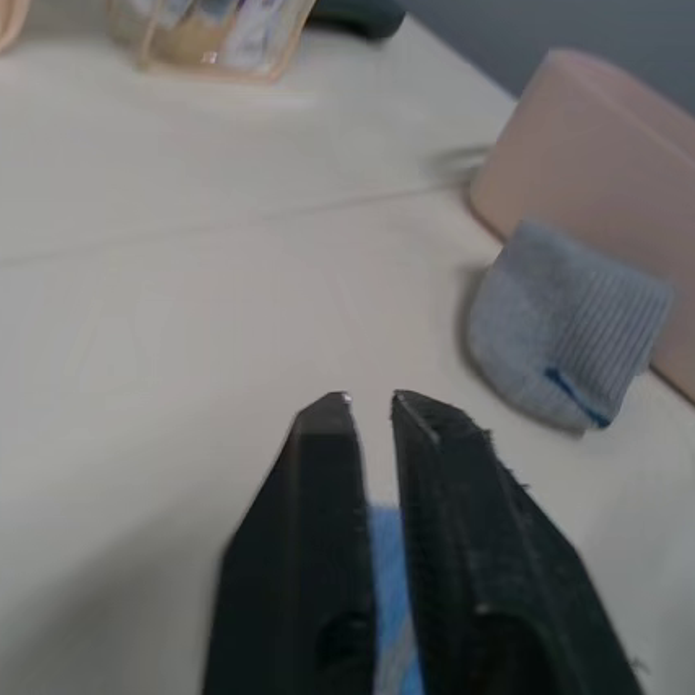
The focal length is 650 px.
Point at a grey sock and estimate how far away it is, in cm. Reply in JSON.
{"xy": [565, 318], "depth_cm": 30.5}
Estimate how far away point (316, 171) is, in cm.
35.6
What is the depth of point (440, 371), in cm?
27.0
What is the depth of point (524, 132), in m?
0.367
